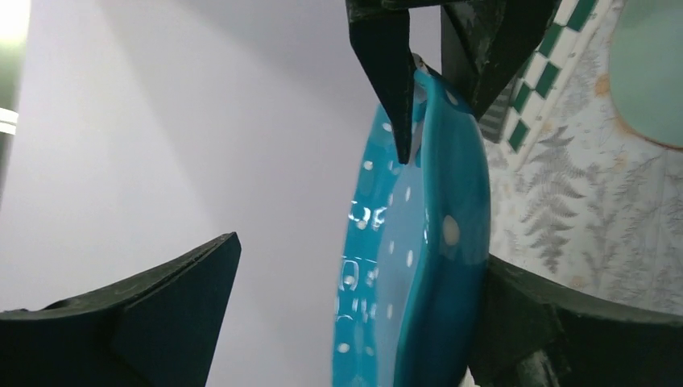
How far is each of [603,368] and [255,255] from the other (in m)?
0.722

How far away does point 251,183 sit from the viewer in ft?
2.402

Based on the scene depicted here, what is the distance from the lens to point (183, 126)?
723mm

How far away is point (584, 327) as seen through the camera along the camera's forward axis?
6.1 centimetres

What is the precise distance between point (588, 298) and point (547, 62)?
423mm

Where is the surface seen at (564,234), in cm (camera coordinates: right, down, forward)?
(21.6, 3.6, 33.5)

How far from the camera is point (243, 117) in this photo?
2.391 feet

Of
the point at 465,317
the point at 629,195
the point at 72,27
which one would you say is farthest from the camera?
the point at 72,27

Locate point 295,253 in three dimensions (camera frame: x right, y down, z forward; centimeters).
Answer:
(-10.2, 12.0, 73.9)

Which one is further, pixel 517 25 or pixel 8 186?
pixel 8 186

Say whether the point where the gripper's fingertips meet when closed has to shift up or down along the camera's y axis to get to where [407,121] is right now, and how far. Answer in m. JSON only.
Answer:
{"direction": "up", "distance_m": 0.052}

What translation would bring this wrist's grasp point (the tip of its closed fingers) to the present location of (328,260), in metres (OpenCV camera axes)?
(-0.030, 0.116, 0.593)

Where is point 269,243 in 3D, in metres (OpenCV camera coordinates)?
(-0.157, 0.099, 0.736)

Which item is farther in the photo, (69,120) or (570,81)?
(69,120)

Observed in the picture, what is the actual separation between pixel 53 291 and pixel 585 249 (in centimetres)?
93.4

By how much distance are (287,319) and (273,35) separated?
1.981ft

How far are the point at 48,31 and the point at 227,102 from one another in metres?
0.392

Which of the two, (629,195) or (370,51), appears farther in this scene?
(629,195)

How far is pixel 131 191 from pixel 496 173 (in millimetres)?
702

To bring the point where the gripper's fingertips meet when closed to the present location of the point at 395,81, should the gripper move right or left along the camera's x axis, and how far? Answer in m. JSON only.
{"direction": "right", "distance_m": 0.023}

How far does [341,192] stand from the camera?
29.19 inches

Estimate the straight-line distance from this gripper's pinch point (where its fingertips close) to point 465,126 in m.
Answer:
0.069

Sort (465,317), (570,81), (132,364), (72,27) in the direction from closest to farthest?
1. (132,364)
2. (465,317)
3. (570,81)
4. (72,27)

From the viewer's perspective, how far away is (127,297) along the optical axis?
78 mm

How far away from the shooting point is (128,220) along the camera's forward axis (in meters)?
0.722

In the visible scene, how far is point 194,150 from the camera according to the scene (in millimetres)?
725

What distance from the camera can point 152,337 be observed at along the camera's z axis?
3.23 inches
